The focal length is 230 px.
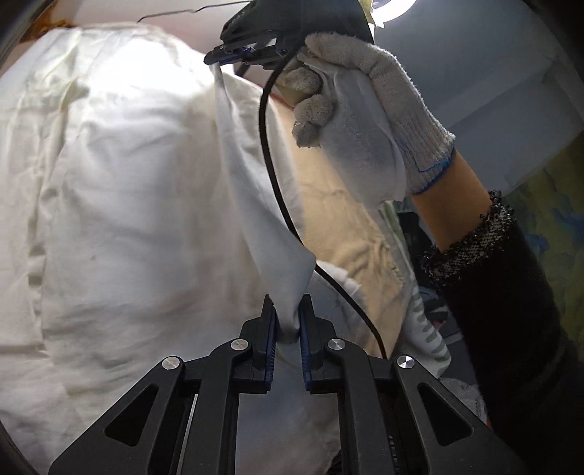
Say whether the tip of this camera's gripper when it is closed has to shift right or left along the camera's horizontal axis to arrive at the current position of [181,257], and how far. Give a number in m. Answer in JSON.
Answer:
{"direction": "left", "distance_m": 0.062}

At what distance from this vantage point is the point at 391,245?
1.784 feet

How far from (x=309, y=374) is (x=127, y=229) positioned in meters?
0.116

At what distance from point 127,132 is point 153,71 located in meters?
0.128

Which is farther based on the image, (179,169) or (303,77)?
(179,169)

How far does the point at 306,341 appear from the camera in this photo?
0.081 metres

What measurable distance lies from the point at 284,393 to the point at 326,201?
26.5 centimetres

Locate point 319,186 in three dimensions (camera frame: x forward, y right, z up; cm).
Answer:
(34.0, 5.0, 8.7)

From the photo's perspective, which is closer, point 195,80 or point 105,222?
point 105,222

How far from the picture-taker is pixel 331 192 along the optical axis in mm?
364

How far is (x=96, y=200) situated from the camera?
3.62 inches

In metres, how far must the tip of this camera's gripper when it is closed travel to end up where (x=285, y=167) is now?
0.151

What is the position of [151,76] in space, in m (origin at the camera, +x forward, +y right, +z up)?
(0.162, -0.151, 0.183)

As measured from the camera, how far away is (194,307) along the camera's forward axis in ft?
0.370

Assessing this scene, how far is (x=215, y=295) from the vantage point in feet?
0.411

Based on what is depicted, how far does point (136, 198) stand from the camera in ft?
0.373

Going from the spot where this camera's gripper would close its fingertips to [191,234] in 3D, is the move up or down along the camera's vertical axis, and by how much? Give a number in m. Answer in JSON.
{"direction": "up", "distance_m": 0.040}

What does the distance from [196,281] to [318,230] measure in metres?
0.171

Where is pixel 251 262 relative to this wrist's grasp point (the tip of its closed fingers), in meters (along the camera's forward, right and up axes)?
(0.025, -0.025, 0.021)

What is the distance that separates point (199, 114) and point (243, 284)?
0.179 m

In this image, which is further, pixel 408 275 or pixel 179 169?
pixel 408 275

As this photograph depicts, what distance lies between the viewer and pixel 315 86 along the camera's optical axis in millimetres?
111

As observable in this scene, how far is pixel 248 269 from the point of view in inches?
5.95

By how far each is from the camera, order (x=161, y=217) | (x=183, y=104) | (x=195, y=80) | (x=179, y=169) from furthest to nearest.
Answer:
(x=195, y=80), (x=183, y=104), (x=179, y=169), (x=161, y=217)

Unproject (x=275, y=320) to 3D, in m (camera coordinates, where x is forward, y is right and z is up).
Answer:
(0.097, -0.006, -0.035)

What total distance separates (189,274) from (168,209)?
0.045m

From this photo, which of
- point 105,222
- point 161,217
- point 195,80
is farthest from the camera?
point 195,80
